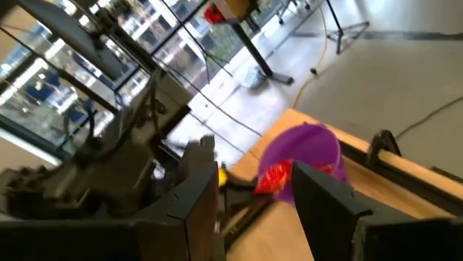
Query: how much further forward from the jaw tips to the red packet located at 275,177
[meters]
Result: 0.192 meters.
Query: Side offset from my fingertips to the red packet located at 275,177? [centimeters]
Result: Right by 4.6 centimeters.
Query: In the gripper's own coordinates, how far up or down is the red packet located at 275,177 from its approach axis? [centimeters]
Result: Down by 12.4 centimeters.
